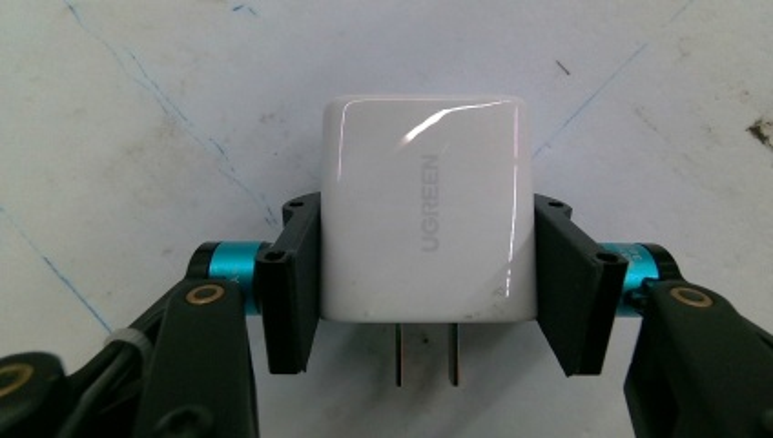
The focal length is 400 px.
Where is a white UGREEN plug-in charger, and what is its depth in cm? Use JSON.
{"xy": [427, 196], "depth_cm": 8.0}
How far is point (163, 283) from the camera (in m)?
0.109
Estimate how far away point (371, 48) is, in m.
0.117
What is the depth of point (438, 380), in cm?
10.5
